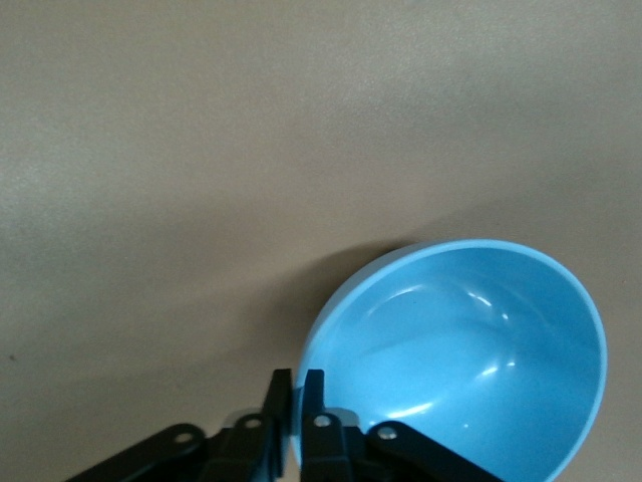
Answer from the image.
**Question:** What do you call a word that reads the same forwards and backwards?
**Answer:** A word that reads the same in both directions is called a palindrome.

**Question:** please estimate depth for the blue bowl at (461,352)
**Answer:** 198 mm or so.

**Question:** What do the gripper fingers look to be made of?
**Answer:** They look like black plastic or coated metal, held together with metal screws.

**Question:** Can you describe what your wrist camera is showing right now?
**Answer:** A shiny blue bowl is at the lower right, with my black gripper fingers on either side of its rim. The surface around it is plain and greyish-beige, with soft shadows across it.

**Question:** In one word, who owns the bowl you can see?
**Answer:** Unknown

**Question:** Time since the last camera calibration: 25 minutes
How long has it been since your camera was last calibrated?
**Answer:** 25 minutes

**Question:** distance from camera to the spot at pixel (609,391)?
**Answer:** 238 mm.

